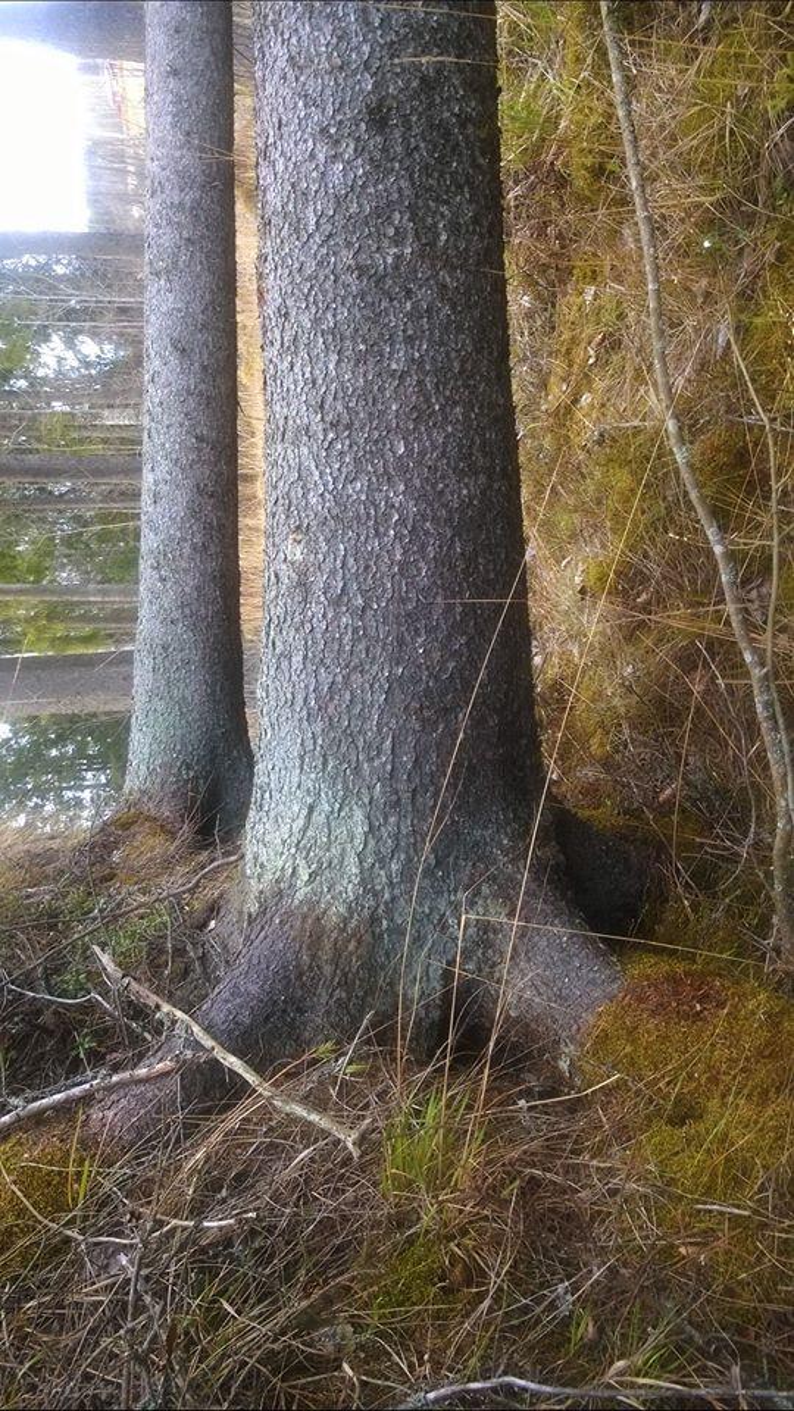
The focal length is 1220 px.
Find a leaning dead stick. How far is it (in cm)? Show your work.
Location: (225, 1054)
Endpoints: (93, 948), (358, 1151)
Size in the image = sqrt((358 - 93)^2 + (1151 - 948)^2) = 334 px
Physical size ≈ 44.0 cm
Distance from the camera = focal length * physical size / size in the image = 1220 * 44.0 / 334 = 160.7 cm
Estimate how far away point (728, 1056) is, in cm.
158.9
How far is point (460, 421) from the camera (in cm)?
167.9
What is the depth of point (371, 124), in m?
1.588
